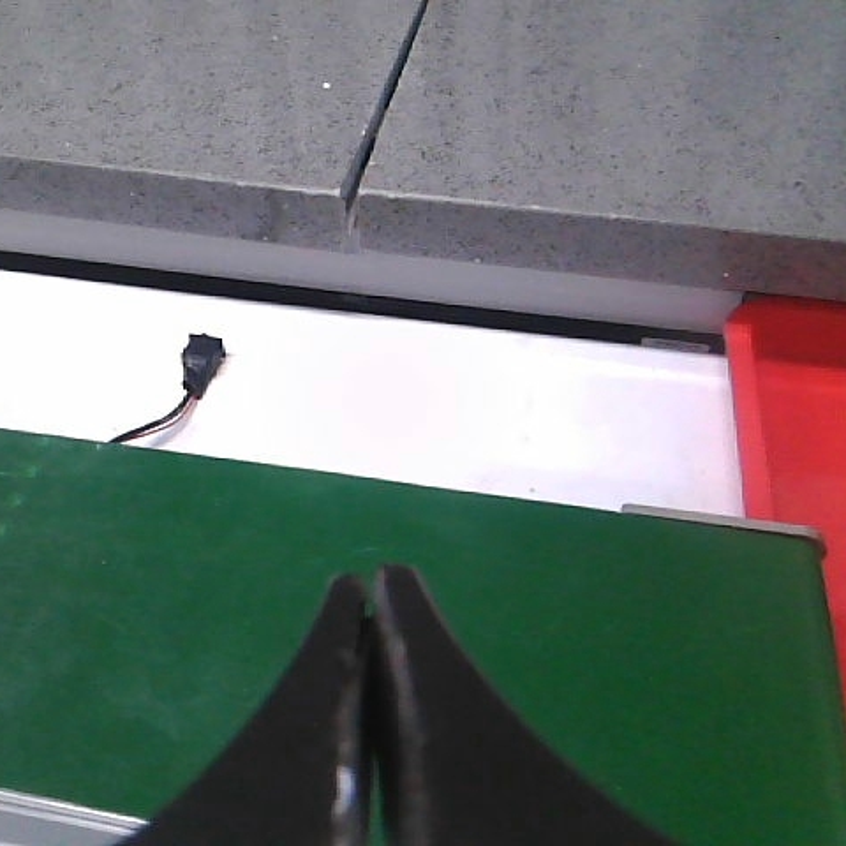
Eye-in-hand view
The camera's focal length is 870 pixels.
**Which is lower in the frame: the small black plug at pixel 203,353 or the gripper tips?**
The gripper tips are lower in the frame.

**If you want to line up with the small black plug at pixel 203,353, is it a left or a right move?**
Hmm, left.

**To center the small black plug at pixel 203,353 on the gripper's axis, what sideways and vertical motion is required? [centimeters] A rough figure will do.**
Shift 10 centimeters to the left and 8 centimeters down.

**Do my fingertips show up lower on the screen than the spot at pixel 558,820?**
No.

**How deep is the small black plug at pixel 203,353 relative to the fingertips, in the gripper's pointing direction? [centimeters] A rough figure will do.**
Roughly 39 centimeters ahead of the tips.

